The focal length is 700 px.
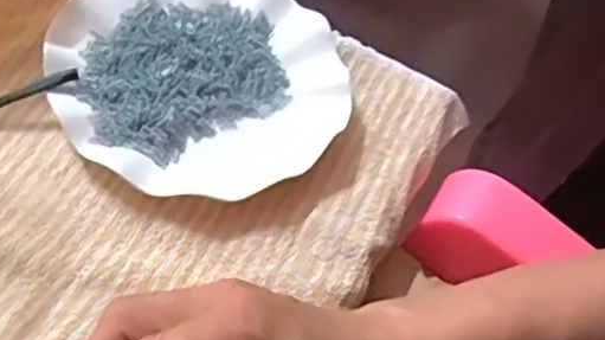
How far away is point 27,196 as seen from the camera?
387 millimetres

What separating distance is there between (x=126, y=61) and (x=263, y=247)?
5.78 inches

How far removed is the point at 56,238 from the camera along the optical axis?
376mm

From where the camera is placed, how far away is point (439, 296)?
341 mm

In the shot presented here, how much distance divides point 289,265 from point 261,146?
0.260 ft

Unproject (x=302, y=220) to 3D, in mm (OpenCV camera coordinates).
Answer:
(-1, 31, 414)

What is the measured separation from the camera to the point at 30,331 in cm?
34.5

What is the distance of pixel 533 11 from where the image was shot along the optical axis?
1.599 meters

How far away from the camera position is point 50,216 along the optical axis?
384 millimetres

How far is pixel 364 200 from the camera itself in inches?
17.08

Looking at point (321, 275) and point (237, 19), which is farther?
point (237, 19)

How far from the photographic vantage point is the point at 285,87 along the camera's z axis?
0.461m

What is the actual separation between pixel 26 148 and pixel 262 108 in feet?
0.490

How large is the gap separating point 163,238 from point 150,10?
161 millimetres

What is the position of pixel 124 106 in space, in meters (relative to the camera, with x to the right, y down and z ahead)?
(-0.108, -0.038, 0.416)

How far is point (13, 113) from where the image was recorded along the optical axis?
412 millimetres

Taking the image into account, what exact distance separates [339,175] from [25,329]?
0.203m

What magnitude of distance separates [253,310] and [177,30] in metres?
0.243

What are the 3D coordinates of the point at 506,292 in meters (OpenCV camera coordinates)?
(0.094, 0.058, 0.336)
